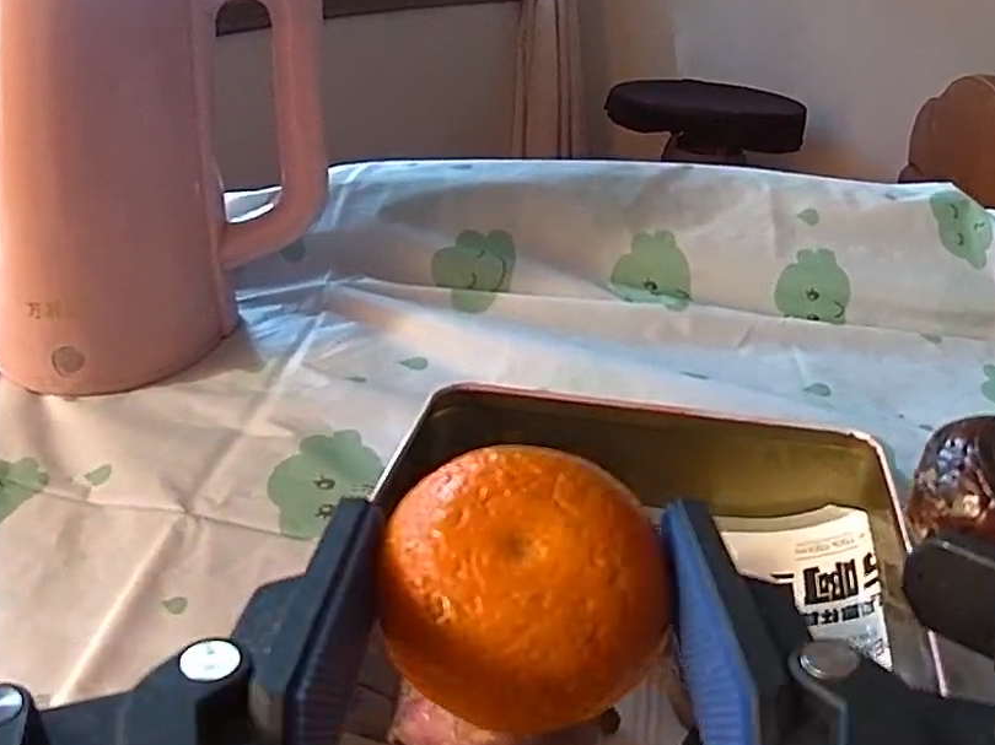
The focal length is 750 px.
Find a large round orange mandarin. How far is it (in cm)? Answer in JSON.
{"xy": [525, 592], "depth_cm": 9.8}
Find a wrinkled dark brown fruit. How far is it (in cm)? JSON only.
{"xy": [982, 481], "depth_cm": 10.7}
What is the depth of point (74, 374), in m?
0.309
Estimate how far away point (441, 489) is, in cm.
11.1
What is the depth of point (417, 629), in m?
0.099
